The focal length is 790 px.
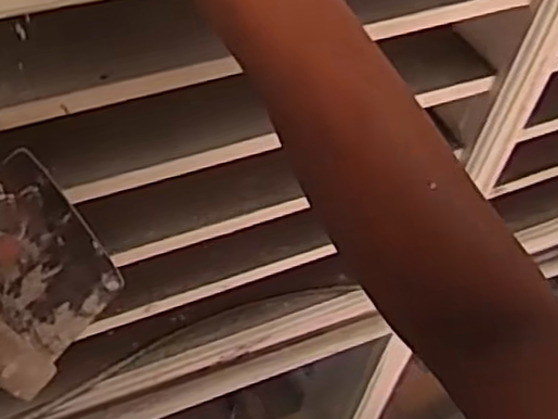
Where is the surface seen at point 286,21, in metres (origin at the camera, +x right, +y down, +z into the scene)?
(0.003, -0.082, 0.343)

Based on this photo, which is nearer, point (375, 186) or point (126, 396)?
point (375, 186)

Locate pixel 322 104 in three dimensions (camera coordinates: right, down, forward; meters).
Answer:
(0.020, -0.047, 0.360)

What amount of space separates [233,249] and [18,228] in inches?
10.11

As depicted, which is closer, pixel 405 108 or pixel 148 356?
pixel 405 108

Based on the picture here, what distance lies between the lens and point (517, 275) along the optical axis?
0.393 m

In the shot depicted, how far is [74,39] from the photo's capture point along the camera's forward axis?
0.466 metres

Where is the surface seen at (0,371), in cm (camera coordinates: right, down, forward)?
(-18.1, 10.6, 50.0)

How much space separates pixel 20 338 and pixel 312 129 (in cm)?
25.9

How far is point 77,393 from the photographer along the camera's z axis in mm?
698

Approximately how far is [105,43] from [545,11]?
340 millimetres

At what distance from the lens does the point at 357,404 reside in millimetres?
1272

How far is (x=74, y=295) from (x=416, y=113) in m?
0.281

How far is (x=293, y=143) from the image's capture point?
388mm

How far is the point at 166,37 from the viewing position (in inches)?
18.62

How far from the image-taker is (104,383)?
0.713m

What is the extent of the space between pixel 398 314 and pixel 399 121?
10.4 centimetres

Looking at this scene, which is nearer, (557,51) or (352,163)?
(352,163)

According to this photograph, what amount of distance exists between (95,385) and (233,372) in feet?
0.452

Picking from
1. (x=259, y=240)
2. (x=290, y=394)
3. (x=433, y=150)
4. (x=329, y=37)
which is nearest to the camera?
(x=329, y=37)

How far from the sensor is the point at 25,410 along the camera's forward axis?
679 millimetres

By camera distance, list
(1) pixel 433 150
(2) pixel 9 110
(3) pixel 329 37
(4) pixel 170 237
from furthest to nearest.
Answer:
(4) pixel 170 237 > (2) pixel 9 110 > (1) pixel 433 150 > (3) pixel 329 37

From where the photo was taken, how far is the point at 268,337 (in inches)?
31.04
